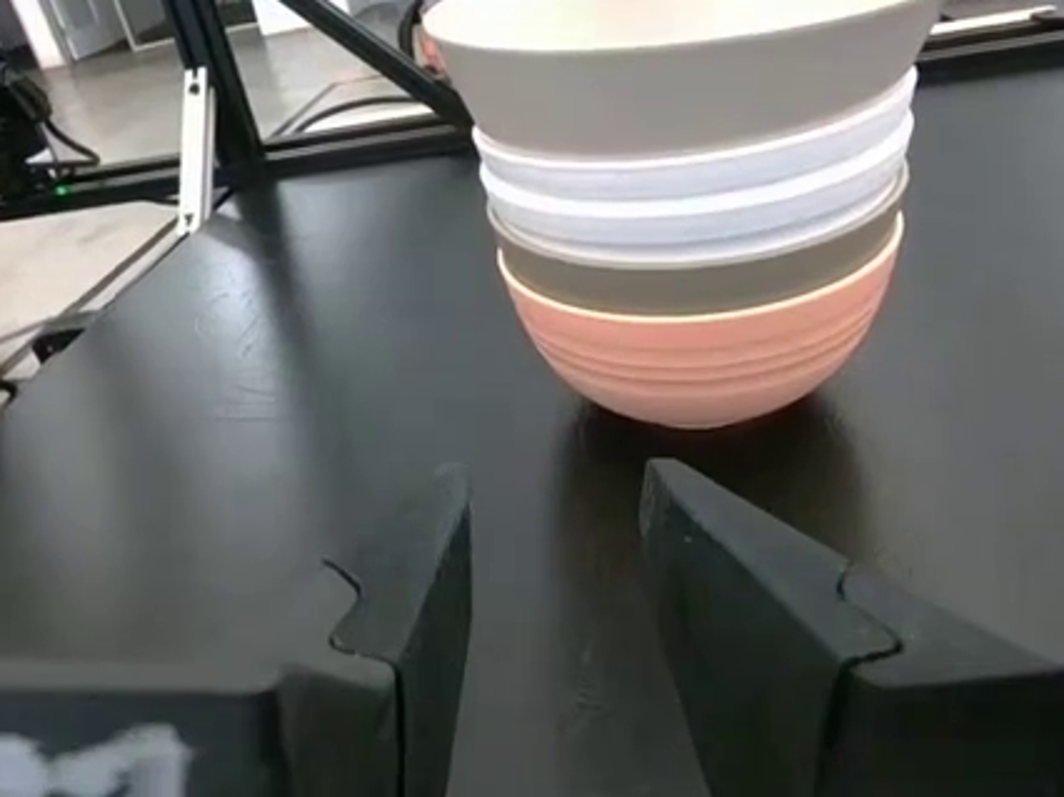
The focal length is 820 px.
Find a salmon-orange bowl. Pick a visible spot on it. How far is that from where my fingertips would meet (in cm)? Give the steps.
Where the fingertips would meet: pixel (554, 497), depth ≈ 10.9 cm
Salmon-orange bowl: pixel (693, 373), depth ≈ 26.6 cm
Forward = object depth - fingertip depth = 26.6 - 10.9 = 15.7 cm
Right of the fingertips ≈ 6.1 cm
Down from the fingertips ≈ -1.4 cm
Total distance = sqrt(forward^2 + right^2 + down^2) = sqrt(15.7^2 + 6.1^2 + (-1.4)^2) = 16.9 cm
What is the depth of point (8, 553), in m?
0.347
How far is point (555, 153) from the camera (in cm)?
24.2
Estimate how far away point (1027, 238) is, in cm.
40.0
